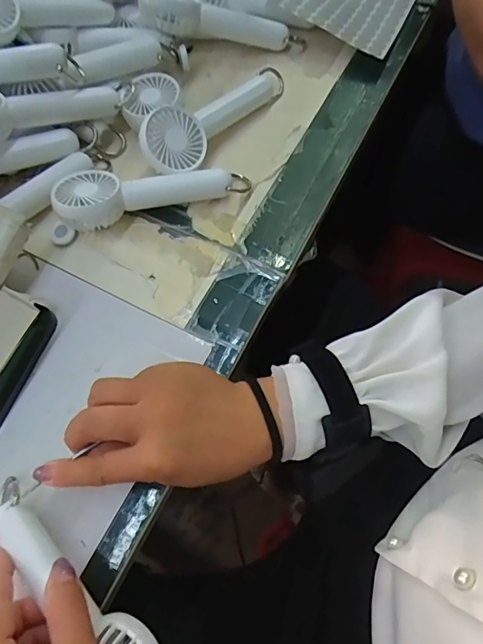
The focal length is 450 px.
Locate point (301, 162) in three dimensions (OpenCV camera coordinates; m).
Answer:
(0.055, -0.148, 0.419)

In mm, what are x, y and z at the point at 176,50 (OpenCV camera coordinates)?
(-64, -267, 446)

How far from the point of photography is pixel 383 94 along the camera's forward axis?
1.475ft

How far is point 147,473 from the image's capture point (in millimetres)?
262

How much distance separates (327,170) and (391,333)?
182 millimetres

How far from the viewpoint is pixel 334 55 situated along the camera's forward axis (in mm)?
461

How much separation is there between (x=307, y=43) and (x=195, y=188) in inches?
8.74

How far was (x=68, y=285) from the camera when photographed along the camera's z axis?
1.254ft

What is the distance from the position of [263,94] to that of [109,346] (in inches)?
11.03

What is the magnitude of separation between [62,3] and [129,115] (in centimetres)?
12.7

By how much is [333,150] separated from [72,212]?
241mm

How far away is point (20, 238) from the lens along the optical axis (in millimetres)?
352

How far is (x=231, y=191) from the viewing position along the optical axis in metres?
0.397

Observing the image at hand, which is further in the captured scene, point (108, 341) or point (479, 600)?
point (108, 341)

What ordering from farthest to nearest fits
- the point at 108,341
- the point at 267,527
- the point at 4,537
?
1. the point at 267,527
2. the point at 108,341
3. the point at 4,537

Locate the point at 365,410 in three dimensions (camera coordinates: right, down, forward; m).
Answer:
(0.083, 0.059, 0.303)

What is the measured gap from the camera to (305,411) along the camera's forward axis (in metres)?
0.297

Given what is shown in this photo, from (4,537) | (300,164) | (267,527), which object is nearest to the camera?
(4,537)

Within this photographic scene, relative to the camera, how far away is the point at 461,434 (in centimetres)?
32.6

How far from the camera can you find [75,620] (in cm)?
24.7

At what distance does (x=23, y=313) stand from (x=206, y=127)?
22.8cm

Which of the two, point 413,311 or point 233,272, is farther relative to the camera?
point 233,272

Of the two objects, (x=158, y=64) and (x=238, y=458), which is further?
(x=158, y=64)
